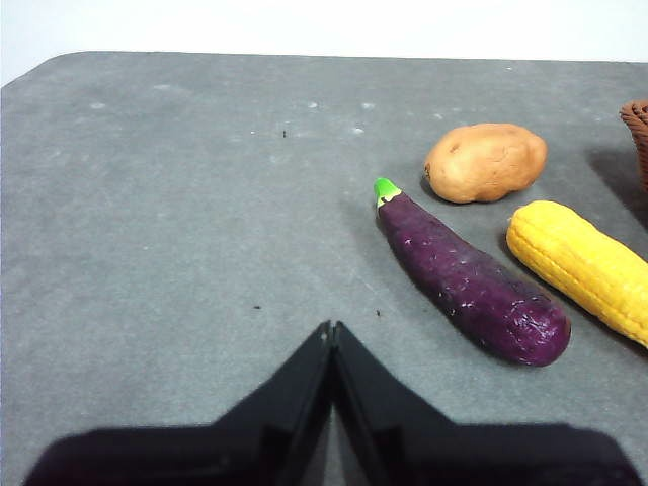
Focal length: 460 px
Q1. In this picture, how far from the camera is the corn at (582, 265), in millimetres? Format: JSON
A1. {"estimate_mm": 266}

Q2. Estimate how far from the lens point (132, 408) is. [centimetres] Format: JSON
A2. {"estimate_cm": 21.9}

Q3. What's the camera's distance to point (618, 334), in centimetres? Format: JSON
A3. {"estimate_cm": 26.5}

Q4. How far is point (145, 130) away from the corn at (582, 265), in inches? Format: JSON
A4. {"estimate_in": 15.9}

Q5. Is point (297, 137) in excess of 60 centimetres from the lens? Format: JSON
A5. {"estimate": false}

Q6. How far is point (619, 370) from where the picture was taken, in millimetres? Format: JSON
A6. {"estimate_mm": 245}

